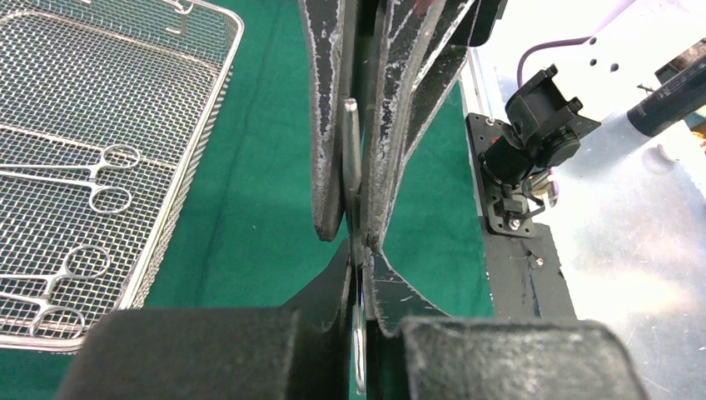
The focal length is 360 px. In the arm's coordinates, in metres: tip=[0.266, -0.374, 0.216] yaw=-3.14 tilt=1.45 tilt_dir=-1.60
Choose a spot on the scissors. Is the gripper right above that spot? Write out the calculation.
Scissors: at (116, 149)
Where the gripper would land: (296, 342)
Offset right in the image ≈ -0.188 m
Offset up in the image ≈ 0.158 m
Image right, in the arm's axes = (cos(yaw), sin(yaw)) = (cos(-3.14), sin(-3.14)) = (-1.000, -0.002)
Image up, in the arm's axes = (-sin(yaw), cos(yaw)) = (0.002, -1.000)
Move = offset right × image right + offset up × image up = -0.188 × (-1.000, -0.002) + 0.158 × (0.002, -1.000) = (0.188, -0.158) m
New position = tip + move = (0.266, -0.374) + (0.188, -0.158) = (0.454, -0.532) m
Distance to move = √(0.188² + (-0.158)²) = 0.246 m
Lined up (within 0.02 m)? 0.246 ≥ 0.02, so no
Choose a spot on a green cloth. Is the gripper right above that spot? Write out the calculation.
Green cloth: at (246, 253)
Where the gripper would land: (296, 342)
Offset right in the image ≈ -0.054 m
Offset up in the image ≈ 0.074 m
Image right, in the arm's axes = (cos(yaw), sin(yaw)) = (cos(-3.14), sin(-3.14)) = (-1.000, -0.002)
Image up, in the arm's axes = (-sin(yaw), cos(yaw)) = (0.002, -1.000)
Move = offset right × image right + offset up × image up = -0.054 × (-1.000, -0.002) + 0.074 × (0.002, -1.000) = (0.054, -0.074) m
New position = tip + move = (0.266, -0.374) + (0.054, -0.074) = (0.320, -0.448) m
Distance to move = √(0.054² + (-0.074)²) = 0.092 m
Lined up (within 0.02 m)? 0.092 ≥ 0.02, so no
